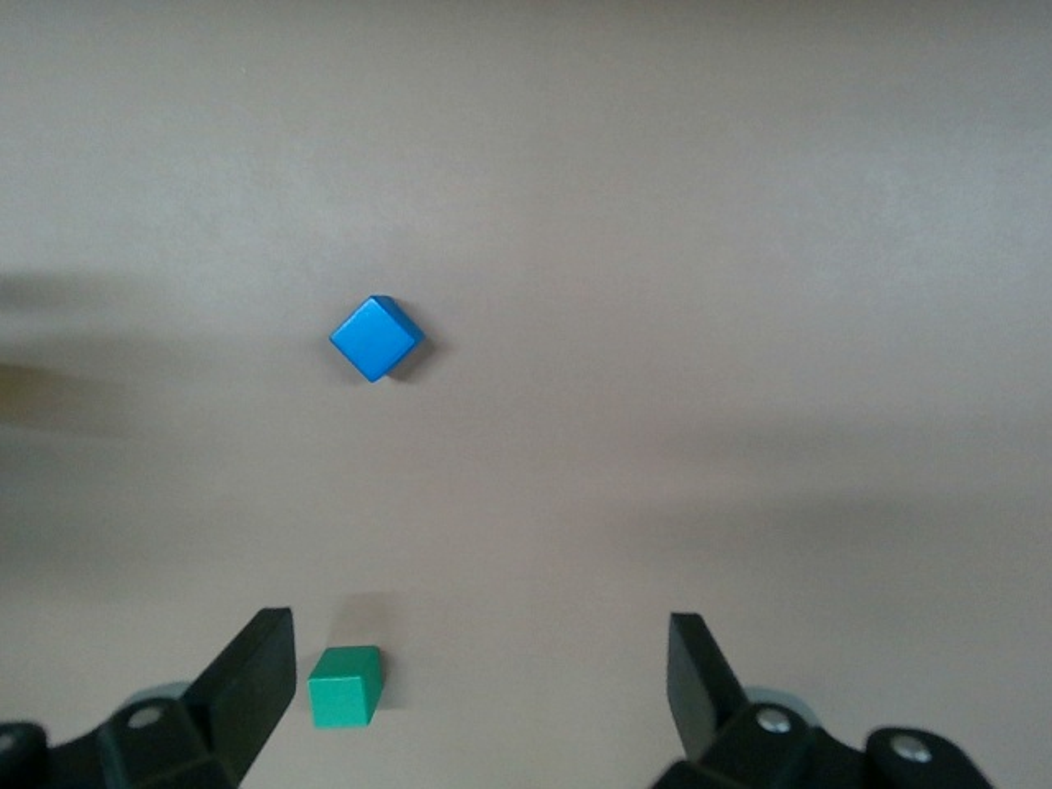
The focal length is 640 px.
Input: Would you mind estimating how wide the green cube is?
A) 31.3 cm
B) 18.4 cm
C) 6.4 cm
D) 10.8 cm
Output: C)
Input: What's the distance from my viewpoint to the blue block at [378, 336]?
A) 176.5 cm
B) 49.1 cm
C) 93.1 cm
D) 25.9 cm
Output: B)
